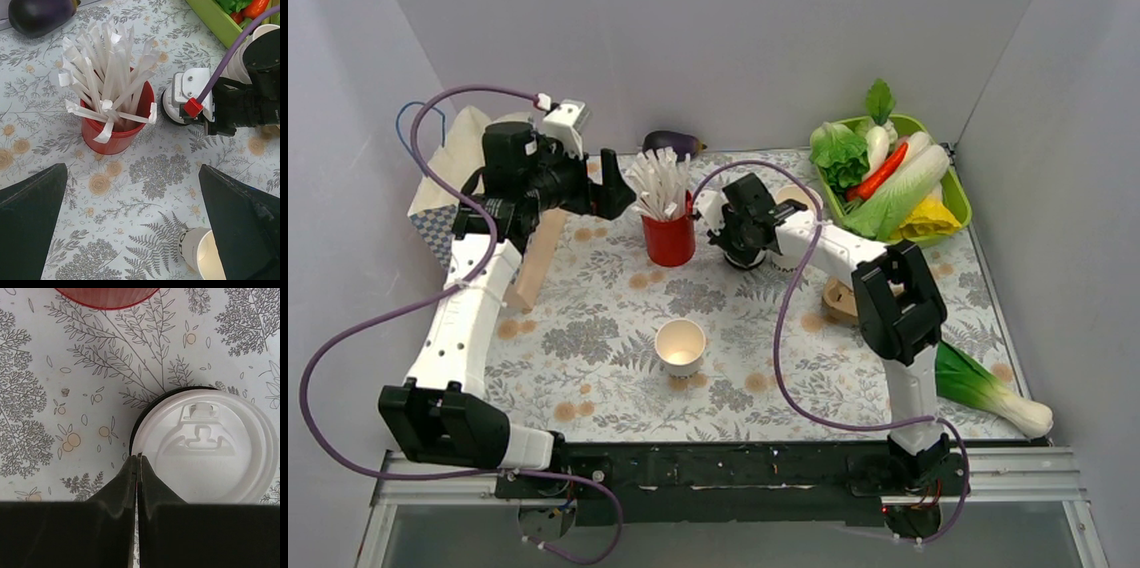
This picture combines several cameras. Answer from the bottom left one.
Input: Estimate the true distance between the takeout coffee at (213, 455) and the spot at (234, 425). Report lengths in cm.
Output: My estimate is 2.6 centimeters.
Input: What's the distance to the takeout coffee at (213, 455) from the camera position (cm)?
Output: It's about 17.3 centimeters away.
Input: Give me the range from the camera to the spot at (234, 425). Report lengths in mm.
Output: I'd say 169 millimeters.
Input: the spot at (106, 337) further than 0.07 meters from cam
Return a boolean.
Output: true
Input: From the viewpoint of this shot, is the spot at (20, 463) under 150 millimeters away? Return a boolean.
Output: false
